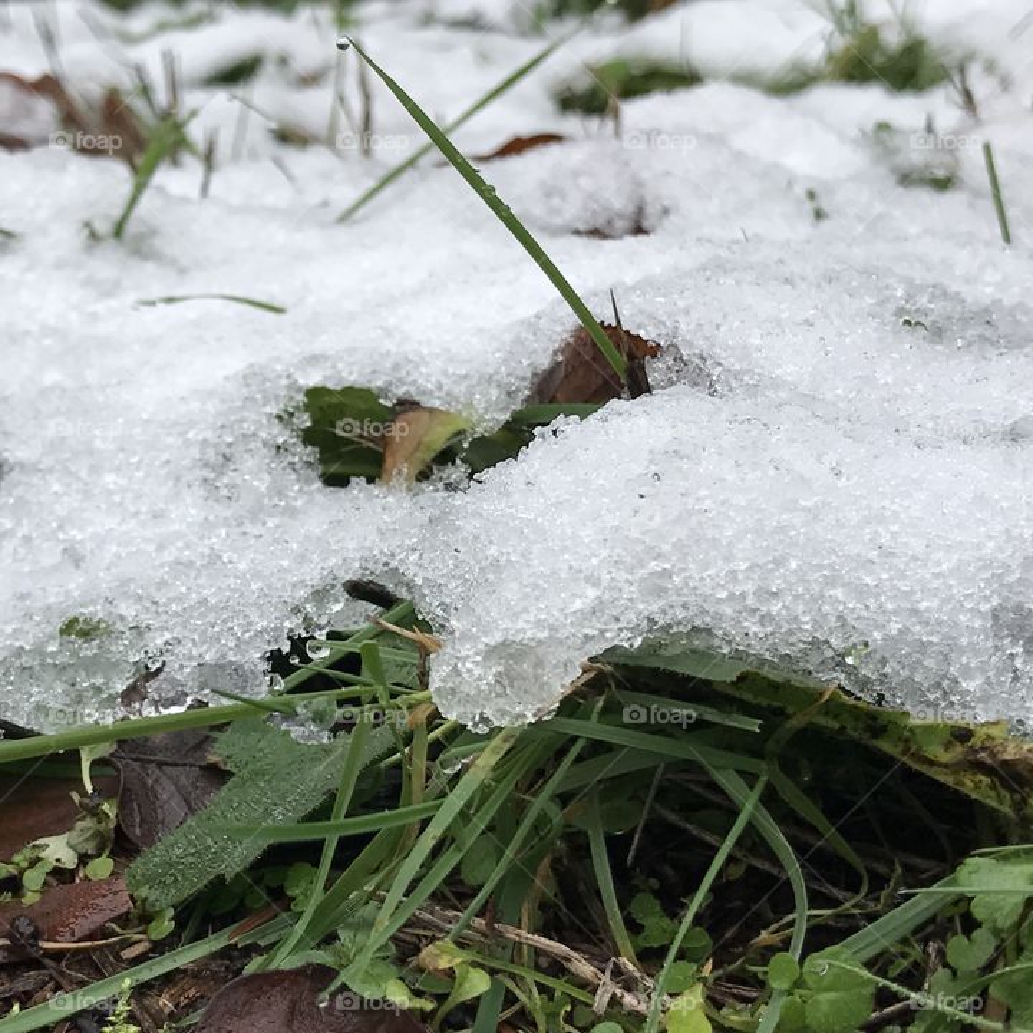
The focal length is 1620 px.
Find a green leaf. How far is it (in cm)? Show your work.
Location: (246, 804)
Endpoints: (137, 895), (386, 729)
Size in pixels = √((386 − 137)² + (895 − 729)²) = 299 px
Actual size ≈ 4.9 cm
Depth = focal length × actual size / size in pixels = 1620 × 4.9 / 299 = 26.5 cm
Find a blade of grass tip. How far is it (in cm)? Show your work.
Location: (501, 214)
Endpoints: (346, 36), (624, 383)
Size in pixels = √((624 − 346)² + (383 − 36)²) = 445 px
Actual size ≈ 7.5 cm
Depth = focal length × actual size / size in pixels = 1620 × 7.5 / 445 = 27.3 cm
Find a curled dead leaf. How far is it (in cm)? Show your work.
Location: (594, 369)
Endpoints: (527, 398), (659, 347)
Size in pixels = √((659 − 527)² + (398 − 347)²) = 142 px
Actual size ≈ 2.6 cm
Depth = focal length × actual size / size in pixels = 1620 × 2.6 / 142 = 29.7 cm
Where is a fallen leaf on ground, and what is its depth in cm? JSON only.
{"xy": [33, 116], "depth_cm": 46.2}
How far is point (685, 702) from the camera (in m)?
0.257
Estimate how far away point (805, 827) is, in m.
0.263
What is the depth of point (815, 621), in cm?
25.3
